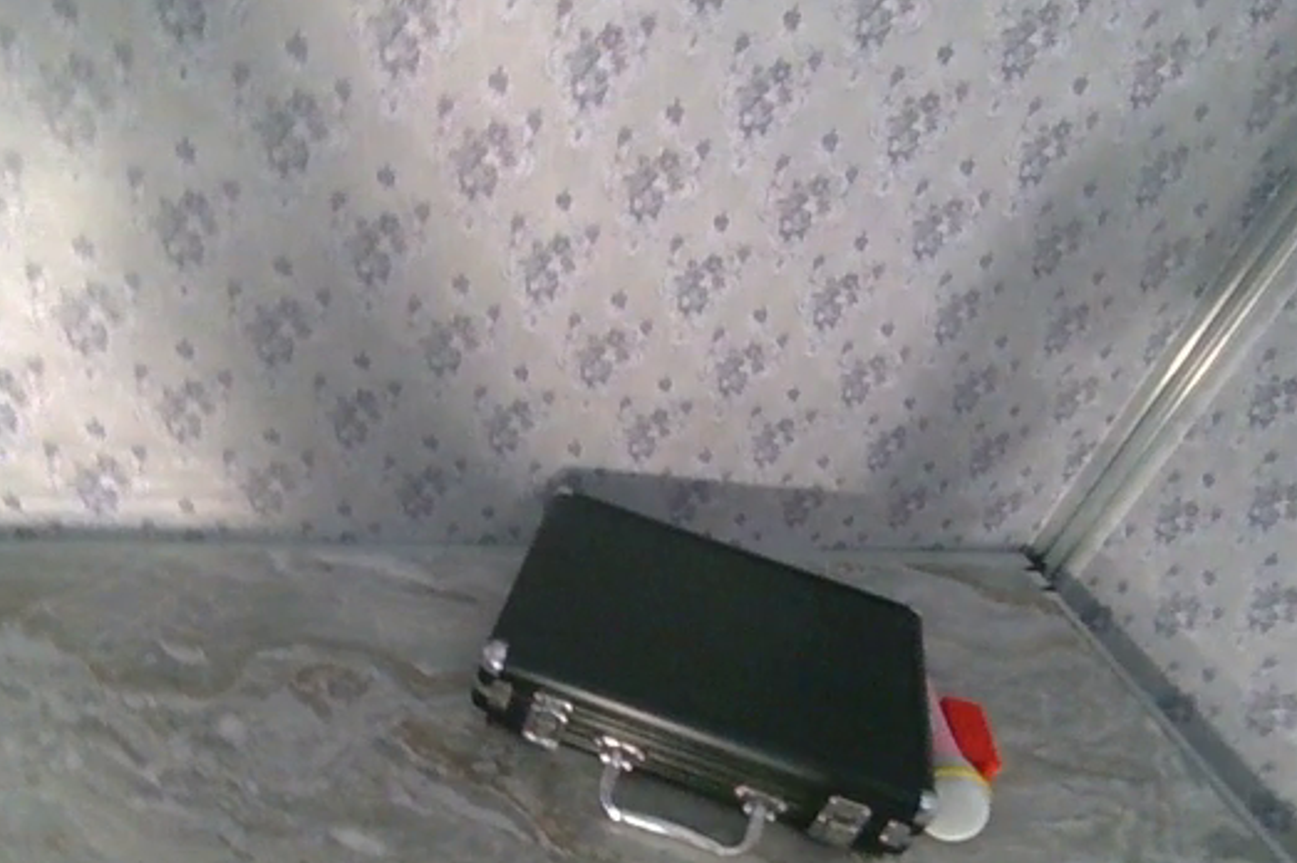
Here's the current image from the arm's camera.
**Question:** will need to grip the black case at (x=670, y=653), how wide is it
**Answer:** 29.0 centimetres

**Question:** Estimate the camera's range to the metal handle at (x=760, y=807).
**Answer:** 60.5 centimetres

